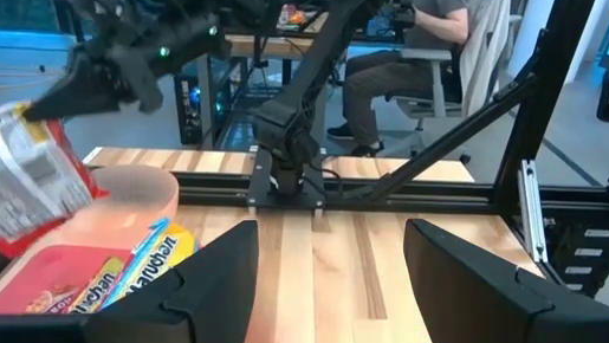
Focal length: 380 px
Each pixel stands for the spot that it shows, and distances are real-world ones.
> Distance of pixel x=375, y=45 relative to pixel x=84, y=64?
1.80 meters
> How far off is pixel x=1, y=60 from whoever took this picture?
3.93 meters
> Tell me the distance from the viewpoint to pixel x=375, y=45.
1.96 meters
